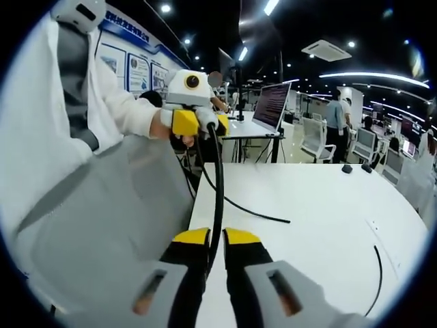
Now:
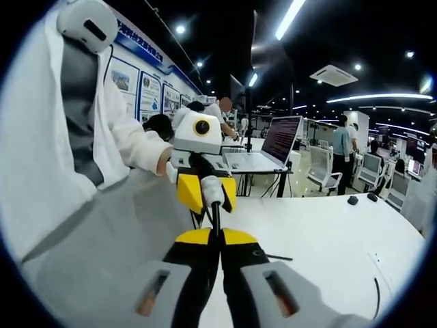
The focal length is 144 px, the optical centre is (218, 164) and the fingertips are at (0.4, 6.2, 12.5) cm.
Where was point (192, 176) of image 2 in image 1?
[188, 111]
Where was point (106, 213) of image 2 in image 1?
[101, 177]
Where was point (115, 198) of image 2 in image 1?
[110, 162]
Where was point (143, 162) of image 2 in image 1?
[136, 128]
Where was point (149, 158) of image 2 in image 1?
[142, 122]
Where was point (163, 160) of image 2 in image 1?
[156, 120]
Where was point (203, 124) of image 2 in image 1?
[193, 79]
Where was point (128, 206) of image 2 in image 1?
[124, 170]
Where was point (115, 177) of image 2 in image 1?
[110, 142]
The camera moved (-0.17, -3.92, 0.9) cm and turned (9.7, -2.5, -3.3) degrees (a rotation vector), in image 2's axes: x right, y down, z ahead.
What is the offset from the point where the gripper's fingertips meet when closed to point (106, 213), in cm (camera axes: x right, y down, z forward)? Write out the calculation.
Same point in image 1: (101, 177)
Lens distortion: too large to triangulate
Depth ≈ 17.3 cm
Right of the camera ≈ -18.6 cm
Down from the camera ≈ 8.0 cm
From the fingertips = (right, down, depth) - fingertips = (-18.6, 8.0, 17.3) - (0.4, 6.2, 12.5) = (-19.0, 1.8, 4.8) cm
Would the fingertips close on that exact spot? no
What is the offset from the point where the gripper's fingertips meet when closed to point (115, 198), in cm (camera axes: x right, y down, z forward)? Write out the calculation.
Same point in image 1: (110, 162)
Lens distortion: too large to triangulate
Depth ≈ 20.3 cm
Right of the camera ≈ -18.5 cm
Down from the camera ≈ 6.0 cm
From the fingertips = (right, down, depth) - fingertips = (-18.5, 6.0, 20.3) - (0.4, 6.2, 12.5) = (-18.9, -0.2, 7.8) cm
Would the fingertips close on that exact spot? no
